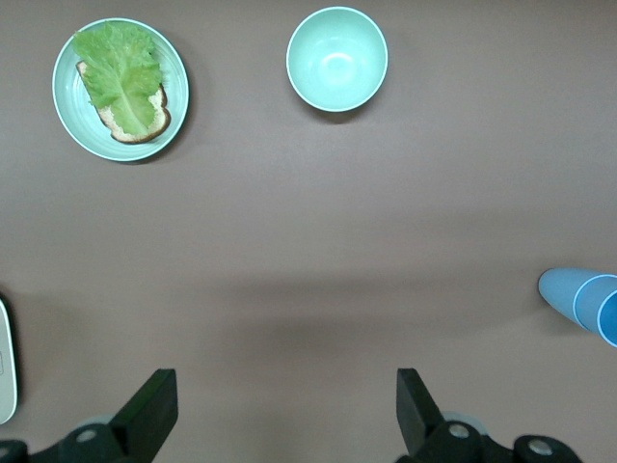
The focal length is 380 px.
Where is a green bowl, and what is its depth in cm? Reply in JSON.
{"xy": [337, 50], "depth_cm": 53.0}
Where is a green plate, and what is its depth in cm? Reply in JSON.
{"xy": [78, 115], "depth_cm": 55.1}
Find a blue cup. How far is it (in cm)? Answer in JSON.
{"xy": [581, 293], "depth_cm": 46.9}
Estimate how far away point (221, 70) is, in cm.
54.9
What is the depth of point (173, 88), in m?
0.547
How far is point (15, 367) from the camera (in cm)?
61.5
